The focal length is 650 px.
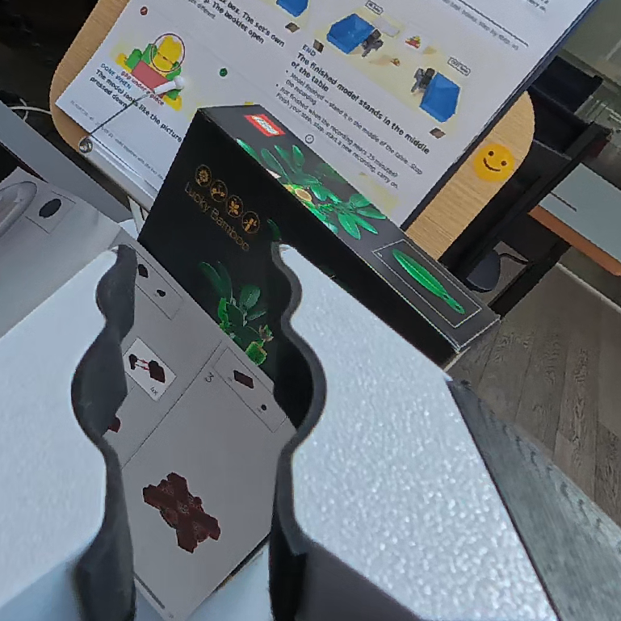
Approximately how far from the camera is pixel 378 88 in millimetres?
470

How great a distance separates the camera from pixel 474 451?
8.7cm

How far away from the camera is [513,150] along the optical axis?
1.514 feet

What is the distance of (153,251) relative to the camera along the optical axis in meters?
0.397
